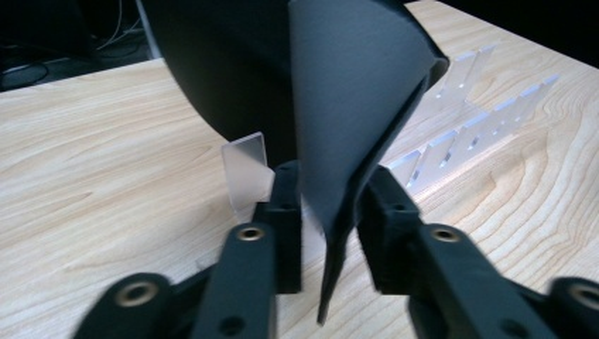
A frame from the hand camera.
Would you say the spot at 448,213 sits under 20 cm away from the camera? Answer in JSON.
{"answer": false}
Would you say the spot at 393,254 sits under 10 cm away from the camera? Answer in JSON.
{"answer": true}
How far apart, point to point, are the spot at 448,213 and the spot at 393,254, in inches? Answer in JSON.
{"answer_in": 9}
